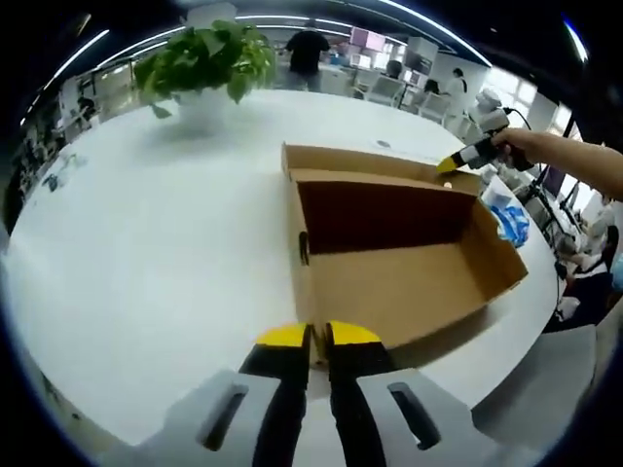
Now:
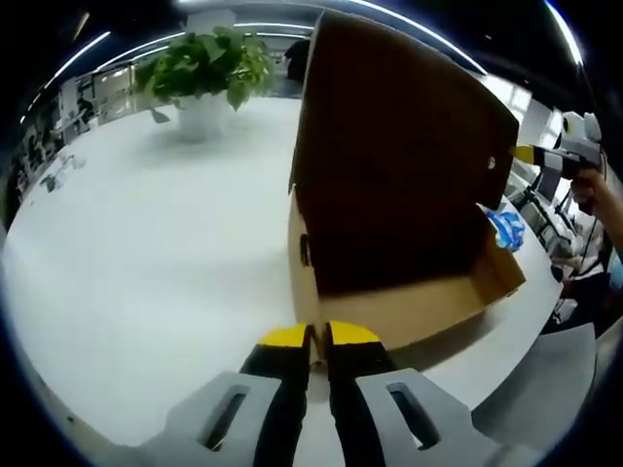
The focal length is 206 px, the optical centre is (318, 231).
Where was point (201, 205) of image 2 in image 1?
[205, 199]
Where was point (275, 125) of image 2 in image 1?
[279, 116]
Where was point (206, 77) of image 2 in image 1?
[206, 71]
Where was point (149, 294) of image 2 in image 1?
[154, 288]
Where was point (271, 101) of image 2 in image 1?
[274, 93]
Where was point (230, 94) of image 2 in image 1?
[231, 88]
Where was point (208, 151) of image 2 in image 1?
[211, 144]
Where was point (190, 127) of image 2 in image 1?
[192, 121]
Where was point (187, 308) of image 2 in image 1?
[191, 302]
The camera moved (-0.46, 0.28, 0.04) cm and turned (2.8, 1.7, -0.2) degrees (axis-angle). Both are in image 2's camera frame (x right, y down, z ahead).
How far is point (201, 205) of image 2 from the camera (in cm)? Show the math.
Match in image 1: (205, 199)
Lens distortion: too large to triangulate
Estimated depth: about 27.4 cm
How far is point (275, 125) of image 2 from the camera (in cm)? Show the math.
Match in image 1: (279, 116)
Lens distortion: too large to triangulate
Estimated depth: about 54.8 cm
